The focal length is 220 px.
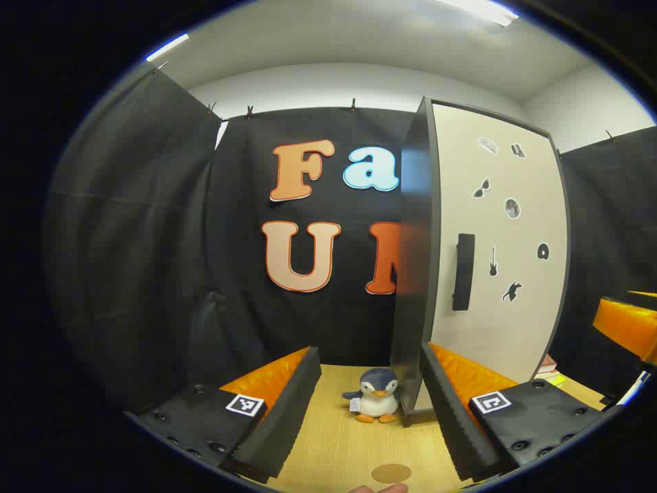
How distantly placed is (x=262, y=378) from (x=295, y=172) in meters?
0.923

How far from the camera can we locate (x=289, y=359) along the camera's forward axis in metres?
0.124

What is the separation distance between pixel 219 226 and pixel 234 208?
4.48 inches

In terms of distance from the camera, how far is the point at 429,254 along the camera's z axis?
0.354 meters

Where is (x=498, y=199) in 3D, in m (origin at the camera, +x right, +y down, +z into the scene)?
(0.318, -0.105, 0.314)

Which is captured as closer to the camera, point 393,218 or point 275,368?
point 275,368

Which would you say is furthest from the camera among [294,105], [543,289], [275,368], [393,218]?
[294,105]

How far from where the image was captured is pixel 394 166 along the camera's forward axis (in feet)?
2.782

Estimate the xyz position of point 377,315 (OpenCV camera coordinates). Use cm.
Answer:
(18.6, 31.1, 81.0)

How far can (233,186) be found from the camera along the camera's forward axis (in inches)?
35.83

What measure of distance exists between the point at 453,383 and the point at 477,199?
0.368m

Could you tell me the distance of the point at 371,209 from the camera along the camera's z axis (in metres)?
0.840

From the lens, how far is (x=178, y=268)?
715 mm

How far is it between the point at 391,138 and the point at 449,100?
563 millimetres

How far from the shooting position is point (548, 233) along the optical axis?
0.972ft

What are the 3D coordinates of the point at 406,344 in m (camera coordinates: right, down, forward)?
(0.185, 0.280, 0.472)

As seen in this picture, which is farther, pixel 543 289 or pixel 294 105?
pixel 294 105

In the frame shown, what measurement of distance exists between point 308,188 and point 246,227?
32.9 centimetres

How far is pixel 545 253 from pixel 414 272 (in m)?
0.319

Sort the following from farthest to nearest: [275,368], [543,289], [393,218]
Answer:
[393,218] > [543,289] > [275,368]

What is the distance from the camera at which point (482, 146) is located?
318mm

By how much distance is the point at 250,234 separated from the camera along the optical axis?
3.004 ft
